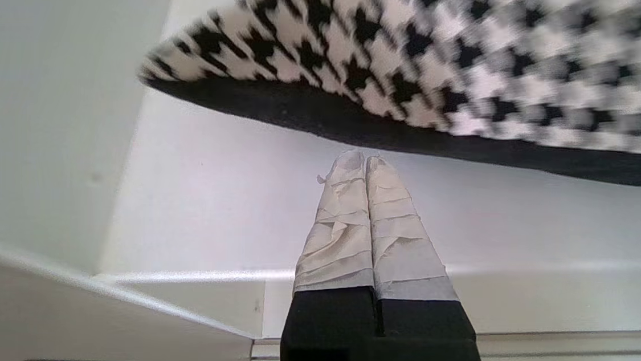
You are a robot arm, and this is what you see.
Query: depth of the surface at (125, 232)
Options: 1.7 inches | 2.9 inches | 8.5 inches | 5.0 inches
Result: 8.5 inches
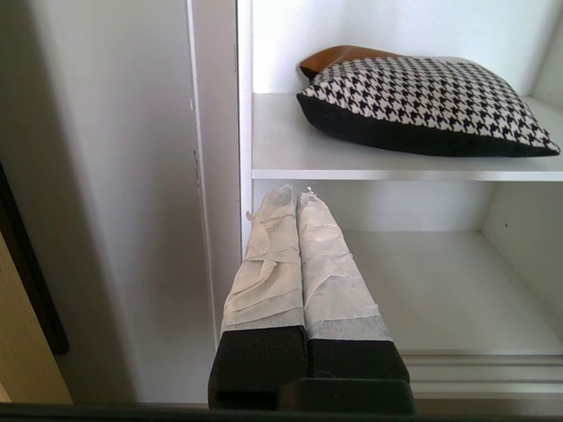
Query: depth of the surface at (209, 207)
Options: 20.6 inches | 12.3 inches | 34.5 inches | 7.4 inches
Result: 20.6 inches
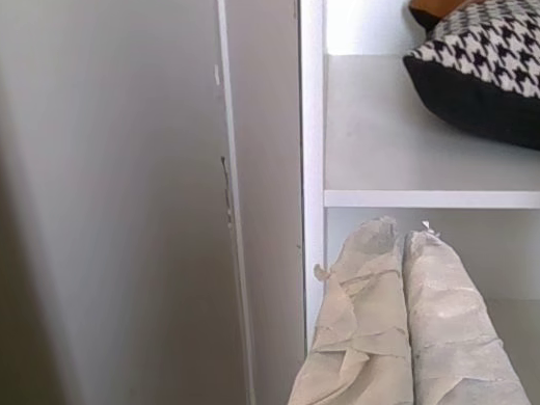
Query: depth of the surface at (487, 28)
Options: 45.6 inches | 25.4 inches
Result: 25.4 inches
